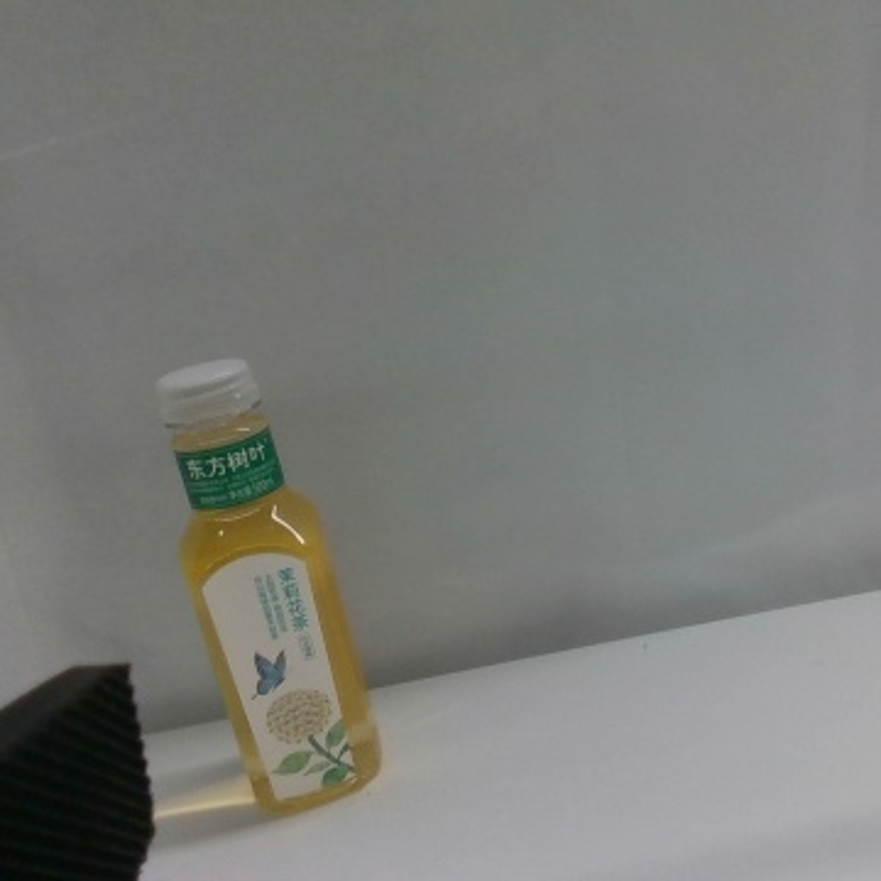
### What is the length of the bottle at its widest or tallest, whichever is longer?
approximately 21.3 centimetres

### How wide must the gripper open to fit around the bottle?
approximately 6.1 centimetres

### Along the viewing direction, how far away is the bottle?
approximately 48.7 centimetres

